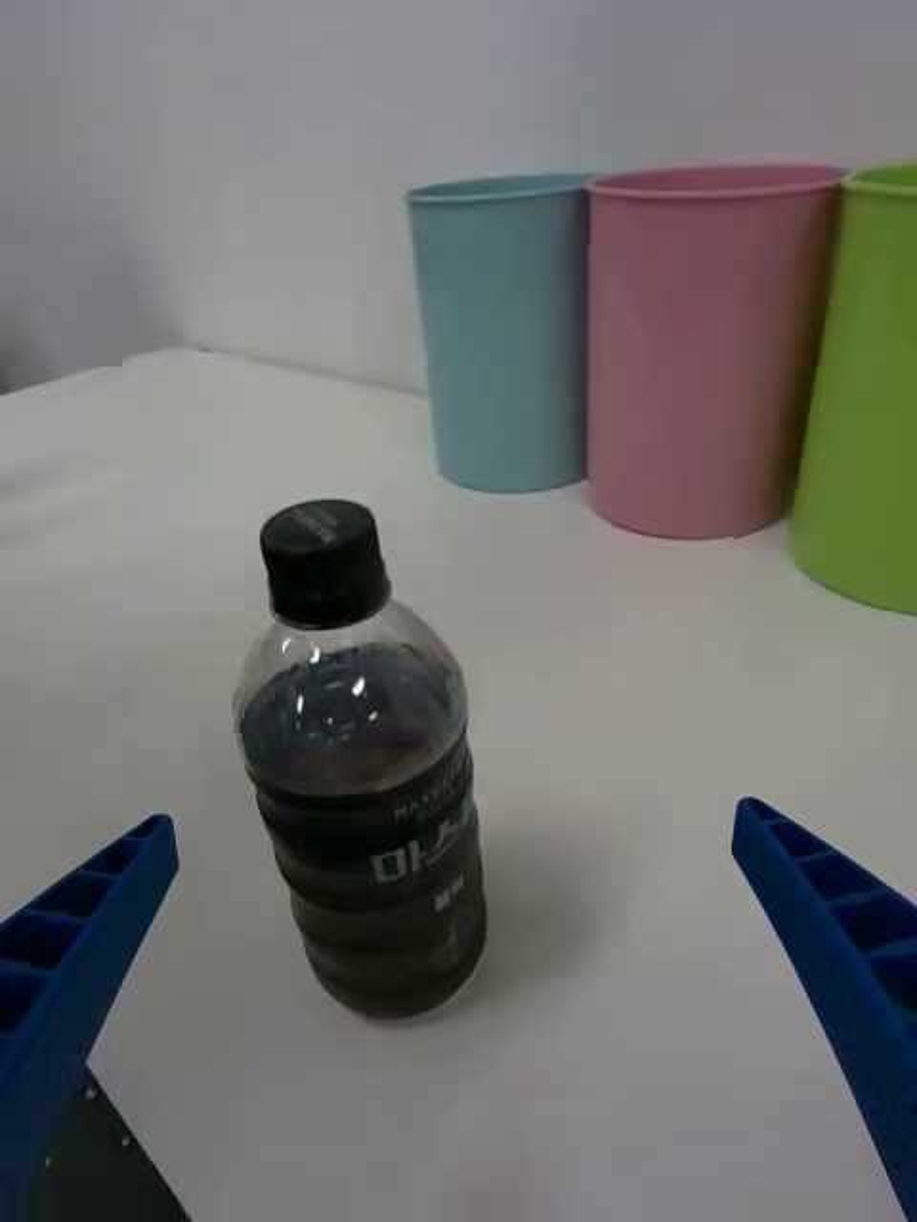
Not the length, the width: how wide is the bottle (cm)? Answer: 6.5 centimeters
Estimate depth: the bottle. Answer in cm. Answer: 20.0 centimeters
